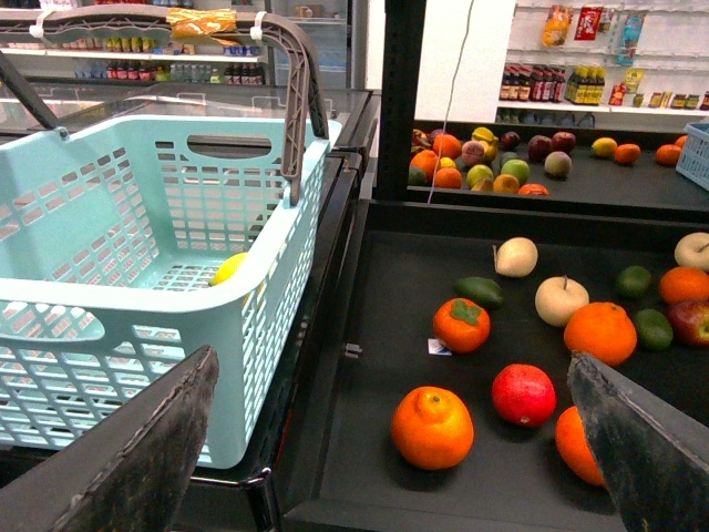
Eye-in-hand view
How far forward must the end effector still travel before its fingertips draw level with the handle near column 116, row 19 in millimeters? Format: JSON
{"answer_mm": 293}

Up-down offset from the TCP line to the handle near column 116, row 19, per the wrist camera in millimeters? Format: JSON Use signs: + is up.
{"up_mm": 68}

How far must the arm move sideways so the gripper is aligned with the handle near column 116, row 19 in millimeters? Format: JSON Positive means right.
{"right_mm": -182}

